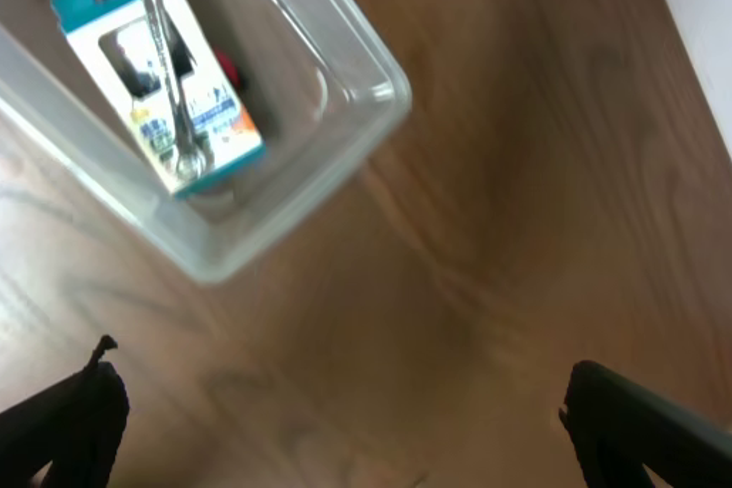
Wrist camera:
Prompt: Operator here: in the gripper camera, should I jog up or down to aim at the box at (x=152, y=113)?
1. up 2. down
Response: 1

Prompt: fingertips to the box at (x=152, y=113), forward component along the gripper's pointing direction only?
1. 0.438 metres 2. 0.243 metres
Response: 2

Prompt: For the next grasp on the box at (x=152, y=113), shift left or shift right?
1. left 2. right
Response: 1

